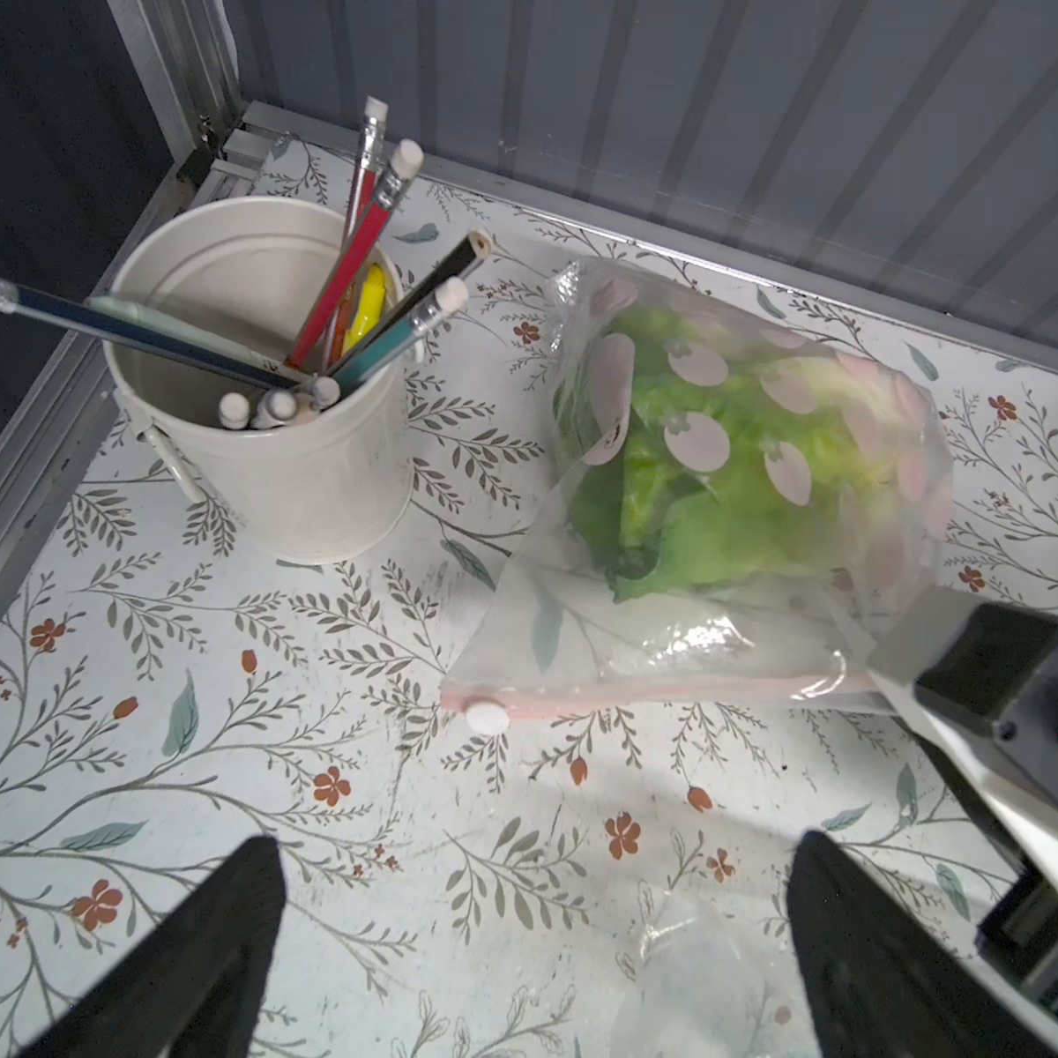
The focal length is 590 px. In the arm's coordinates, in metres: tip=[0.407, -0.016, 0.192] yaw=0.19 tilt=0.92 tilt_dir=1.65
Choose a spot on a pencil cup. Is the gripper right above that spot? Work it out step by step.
Pencil cup: pixel (290, 486)
Where the gripper would land: (474, 841)
Offset right in the picture ≈ -0.074 m
Offset up in the picture ≈ 0.111 m
Picture right, in the arm's axes = (cos(yaw), sin(yaw)) = (cos(0.19), sin(0.19)) = (0.982, 0.189)
Picture up, in the arm's axes = (-sin(yaw), cos(yaw)) = (-0.189, 0.982)
Move = offset right × picture right + offset up × picture up = -0.074 × (0.982, 0.189) + 0.111 × (-0.189, 0.982) = (-0.094, 0.095) m
New position = tip + move = (0.407, -0.016) + (-0.094, 0.095) = (0.313, 0.079) m
Distance to move = √((-0.094)² + 0.095²) = 0.134 m
Lined up (within 0.02 m)? 0.134 ≥ 0.02, so no
